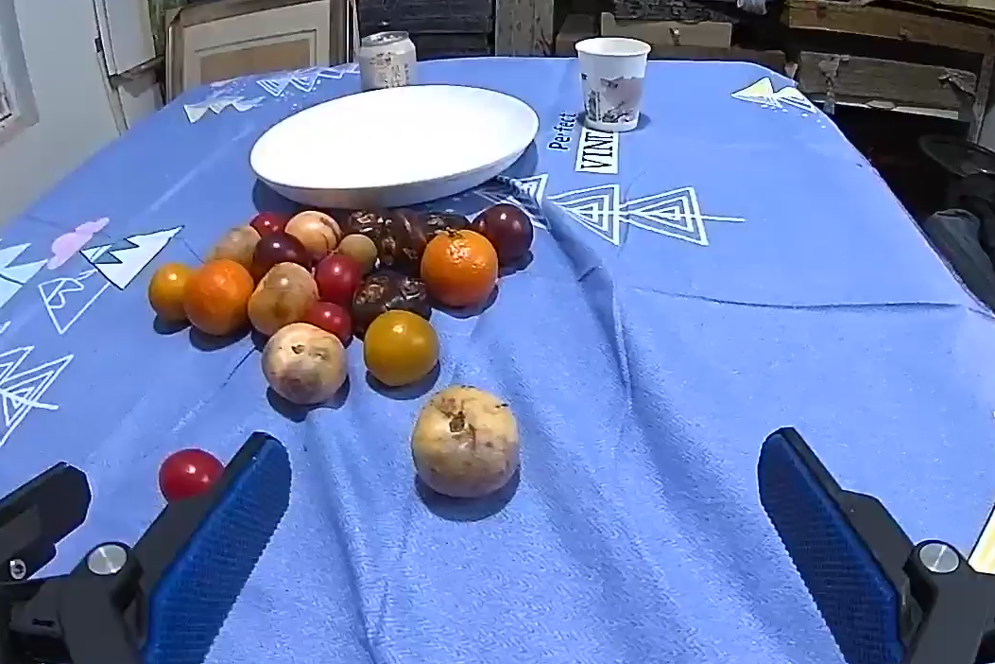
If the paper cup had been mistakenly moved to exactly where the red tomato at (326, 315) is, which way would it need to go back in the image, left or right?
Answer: right
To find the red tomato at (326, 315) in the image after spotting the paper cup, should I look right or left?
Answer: left
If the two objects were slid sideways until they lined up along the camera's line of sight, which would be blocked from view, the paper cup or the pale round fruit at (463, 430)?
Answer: the paper cup
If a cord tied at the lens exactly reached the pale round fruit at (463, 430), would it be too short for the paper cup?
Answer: yes
